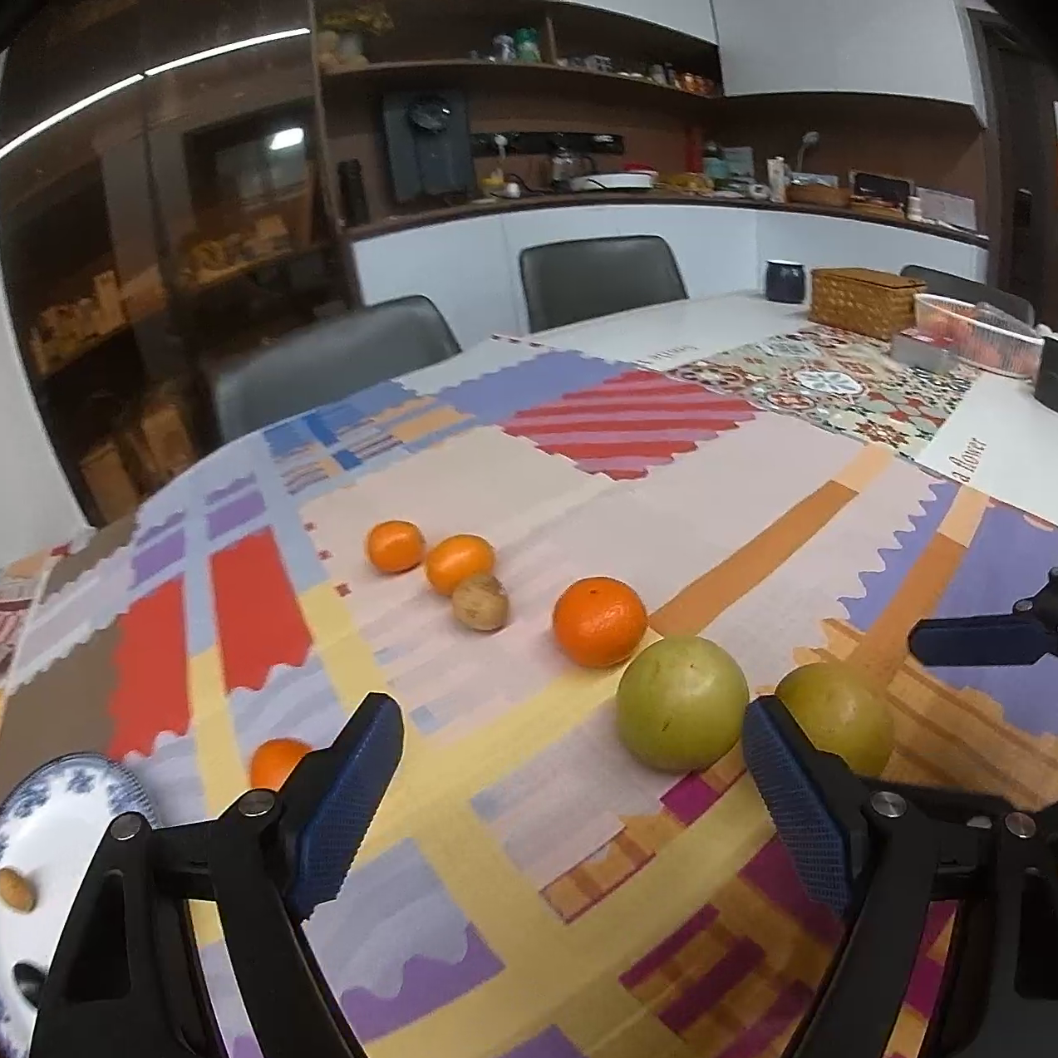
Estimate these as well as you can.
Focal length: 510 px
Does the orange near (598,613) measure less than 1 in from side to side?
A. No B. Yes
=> A
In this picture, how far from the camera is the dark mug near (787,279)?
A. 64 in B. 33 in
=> B
